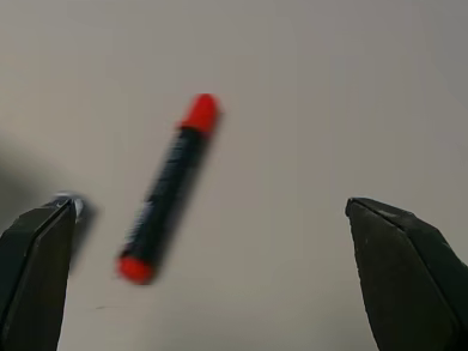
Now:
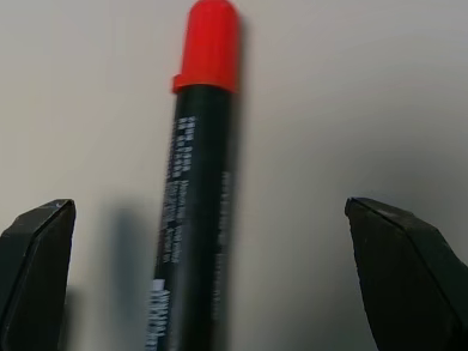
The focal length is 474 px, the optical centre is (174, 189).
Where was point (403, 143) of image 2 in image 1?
[286, 185]
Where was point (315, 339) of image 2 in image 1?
[217, 256]
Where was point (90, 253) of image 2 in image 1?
[118, 191]
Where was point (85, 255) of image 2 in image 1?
[115, 192]
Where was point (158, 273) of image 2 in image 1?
[151, 198]
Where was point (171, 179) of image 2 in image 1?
[170, 162]
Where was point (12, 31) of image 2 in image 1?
[110, 89]
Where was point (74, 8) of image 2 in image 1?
[144, 88]
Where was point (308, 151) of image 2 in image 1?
[239, 177]
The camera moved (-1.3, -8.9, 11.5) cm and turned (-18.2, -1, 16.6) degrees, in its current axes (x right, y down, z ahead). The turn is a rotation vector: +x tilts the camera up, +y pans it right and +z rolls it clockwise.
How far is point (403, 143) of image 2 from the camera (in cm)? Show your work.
Same point in image 1: (286, 185)
Lens distortion: small
Corrected for the turn = (286, 185) rotated by (18.2, 1, -16.6) degrees = (273, -6)
Parallax in y = -6 - 143 = -149 px
Pixels from centre = -6 - 189 = -195 px
Depth = (focal length * move down - pixels from centre * move ahead) / parallax = (474 * (-8.9) - (-195) * 11.5) / (-149) = (-4218.6 - (-2242.5)) / (-149) = -1976.1 / (-149) = 13.3 cm
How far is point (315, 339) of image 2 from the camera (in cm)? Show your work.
Same point in image 1: (217, 256)
Lens distortion: small
Corrected for the turn = (217, 256) rotated by (18.2, 1, -16.6) degrees = (221, 90)
Parallax in y = 90 - 339 = -249 px
Pixels from centre = 90 - 189 = -99 px
Depth = (focal length * move down - pixels from centre * move ahead) / parallax = (474 * (-8.9) - (-99) * 11.5) / (-249) = (-4218.6 - (-1138.5)) / (-249) = -3080.1 / (-249) = 12.4 cm
